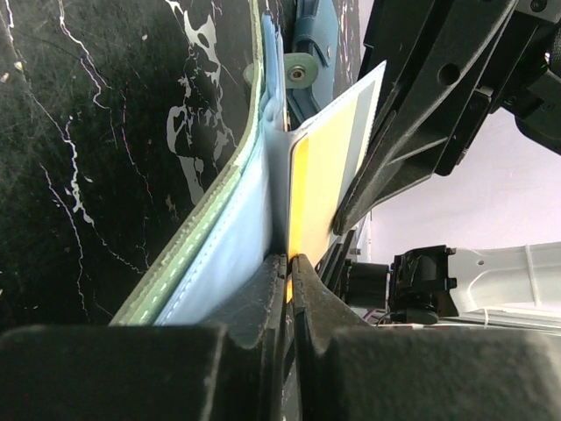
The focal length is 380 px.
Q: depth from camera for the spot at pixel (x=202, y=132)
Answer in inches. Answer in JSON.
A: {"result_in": 7.2}
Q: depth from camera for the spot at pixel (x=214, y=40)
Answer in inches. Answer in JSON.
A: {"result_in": 7.5}
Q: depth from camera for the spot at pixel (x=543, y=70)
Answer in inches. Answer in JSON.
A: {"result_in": 8.4}
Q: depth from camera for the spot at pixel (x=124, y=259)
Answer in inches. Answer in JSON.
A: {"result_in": 5.4}
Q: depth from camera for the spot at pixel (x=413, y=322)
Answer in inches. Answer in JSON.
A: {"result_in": 17.8}
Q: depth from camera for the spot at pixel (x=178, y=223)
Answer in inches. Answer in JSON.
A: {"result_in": 6.7}
